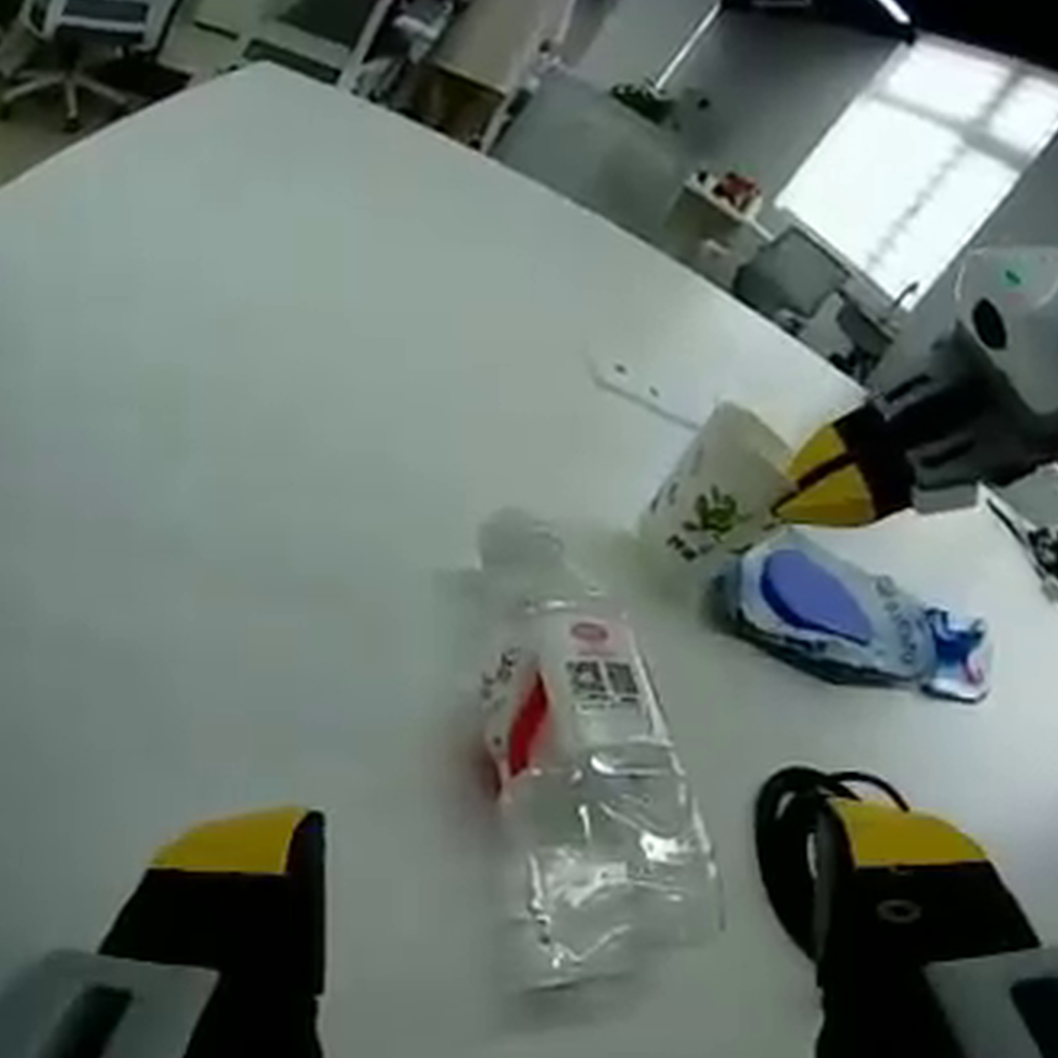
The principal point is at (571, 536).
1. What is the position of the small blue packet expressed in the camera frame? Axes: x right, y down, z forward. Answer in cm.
[14.1, 5.1, 41.9]
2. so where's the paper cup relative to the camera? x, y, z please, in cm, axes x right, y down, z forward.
[7.0, -0.4, 32.8]
